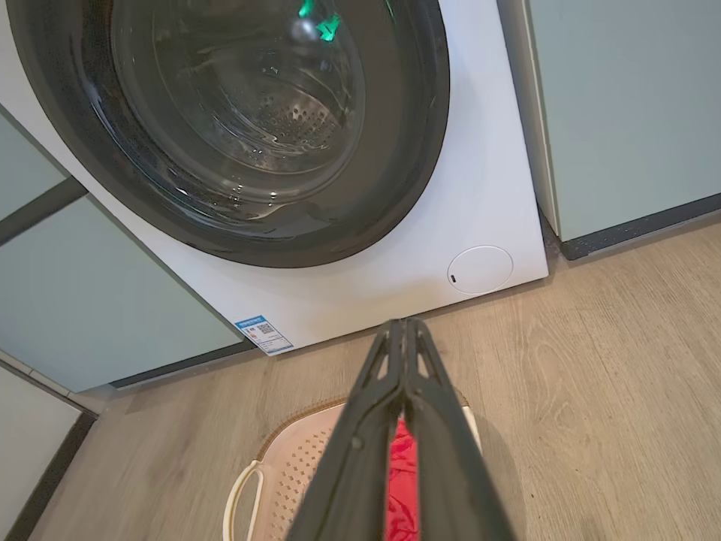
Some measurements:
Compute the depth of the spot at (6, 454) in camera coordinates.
90.9 cm

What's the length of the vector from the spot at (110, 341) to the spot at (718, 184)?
118.8 cm

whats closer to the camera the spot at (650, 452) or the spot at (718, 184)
the spot at (650, 452)

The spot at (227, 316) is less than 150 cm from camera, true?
yep

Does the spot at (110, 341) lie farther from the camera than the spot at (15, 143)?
yep

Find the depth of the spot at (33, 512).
90.2 cm

